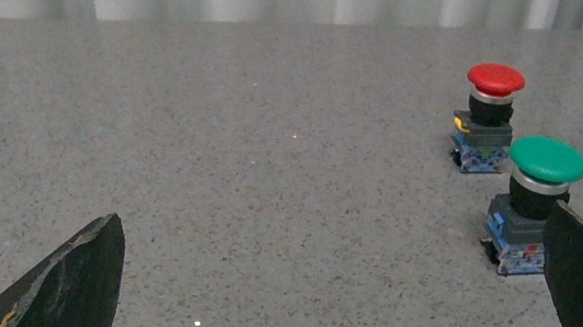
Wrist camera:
Operator: Sideways move to line up with the green button at (551, 162), please. No need to be exact. Say it as you would aloud.
Robot: One hundred thirty-four millimetres right.
Operator: How much farther forward along the gripper's axis is the green button at (551, 162) than the fingertips? No need to be exact. Say it as you would aloud.
Robot: One hundred thirty-nine millimetres.
Operator: What's the forward offset of the red button at (498, 80) from the fingertips along the tool axis? No need to be exact. Say it as you would aloud.
Robot: Two hundred thirty-six millimetres.
Operator: Find the left/right offset of the red button at (498, 80) relative to the tips of the gripper. No need to be exact. Say it as you would aloud.
Robot: One hundred forty-two millimetres right.
